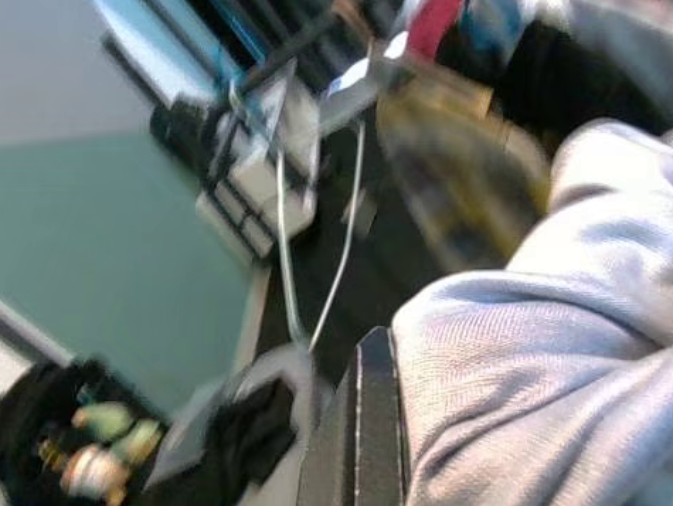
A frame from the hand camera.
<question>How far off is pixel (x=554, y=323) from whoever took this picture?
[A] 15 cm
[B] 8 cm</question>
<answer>[B] 8 cm</answer>
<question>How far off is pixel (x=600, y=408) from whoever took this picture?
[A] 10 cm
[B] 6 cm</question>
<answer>[B] 6 cm</answer>
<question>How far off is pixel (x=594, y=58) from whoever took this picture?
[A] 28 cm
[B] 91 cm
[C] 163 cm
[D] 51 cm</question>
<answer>[D] 51 cm</answer>
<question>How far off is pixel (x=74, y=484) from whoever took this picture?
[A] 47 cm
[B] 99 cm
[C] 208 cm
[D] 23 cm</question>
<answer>[B] 99 cm</answer>
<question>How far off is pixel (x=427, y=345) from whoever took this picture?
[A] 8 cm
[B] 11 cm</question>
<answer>[A] 8 cm</answer>
